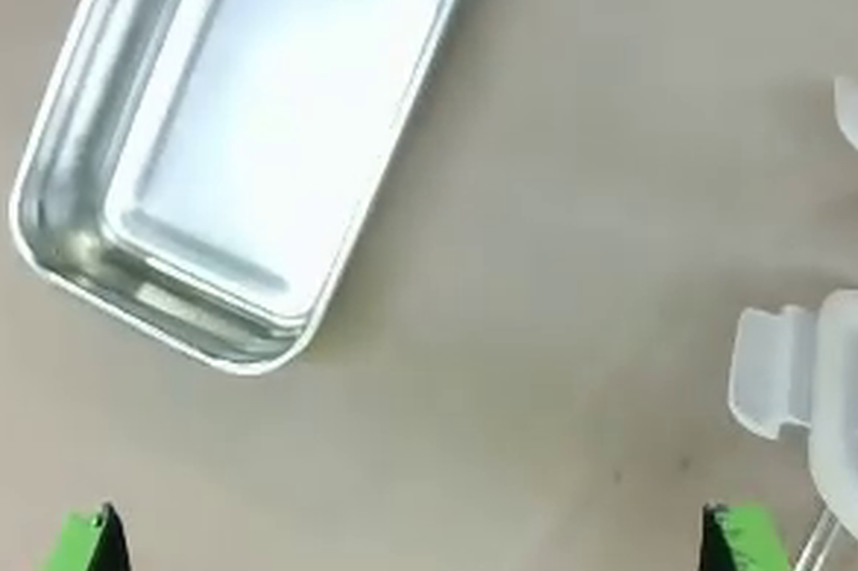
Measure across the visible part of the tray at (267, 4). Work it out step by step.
Real span ≈ 12.8 cm
Opposite edges: (78, 17), (390, 151)
Span in the image = sqrt((390 - 78)^2 + (151 - 17)^2) = 340 px
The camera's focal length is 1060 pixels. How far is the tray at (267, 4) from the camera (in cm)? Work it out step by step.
Depth = focal length * real span / span in the image = 1060 * 12.8 / 340 = 39.9 cm
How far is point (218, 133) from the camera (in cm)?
42.1
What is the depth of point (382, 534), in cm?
40.8
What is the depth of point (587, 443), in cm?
38.8
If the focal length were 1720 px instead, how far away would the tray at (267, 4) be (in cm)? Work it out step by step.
Depth = focal length * real span / span in the image = 1720 * 12.8 / 340 = 64.8 cm
